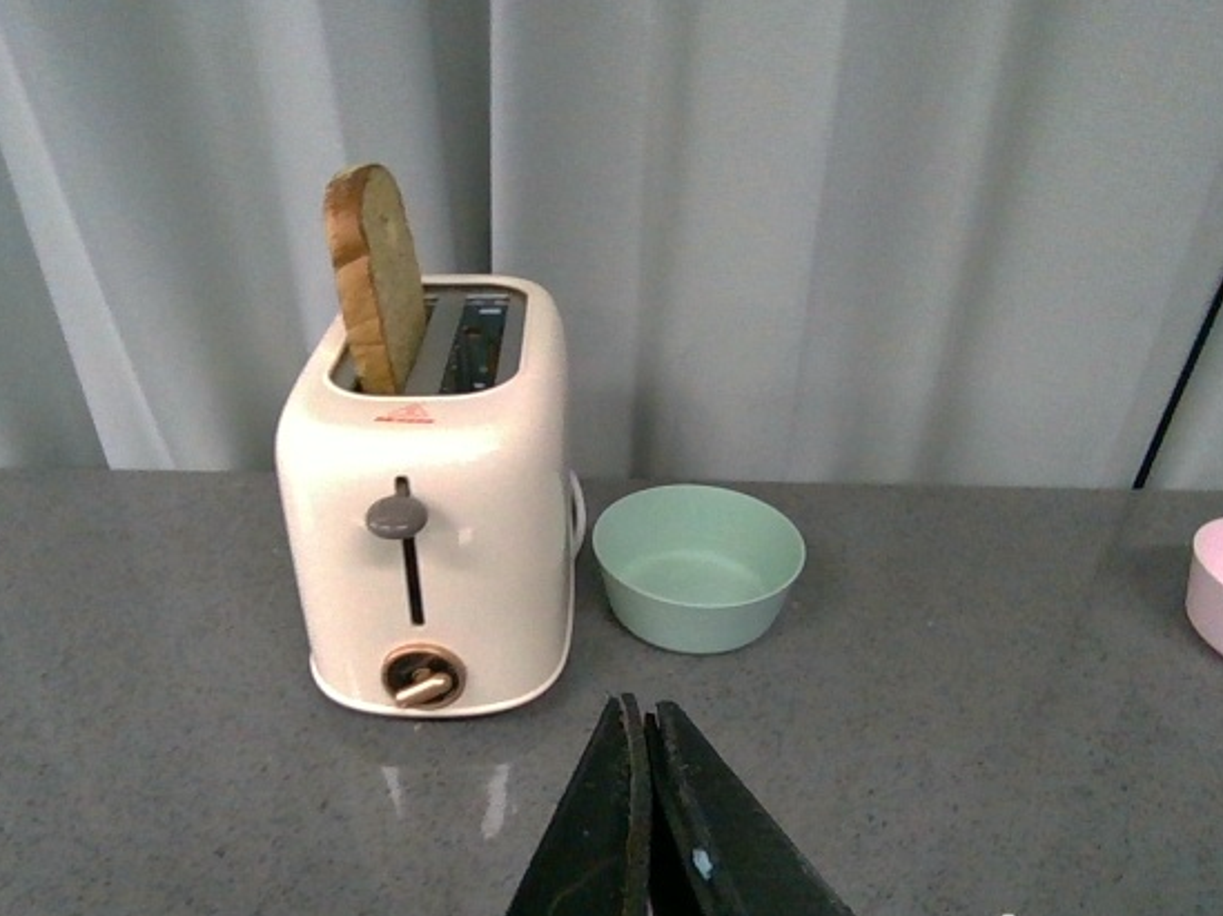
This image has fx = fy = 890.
In camera coordinates, the toaster at (435, 518) has a depth of 36.7 cm.
The physical width of the toaster at (435, 518) comes out to 13.0 cm.
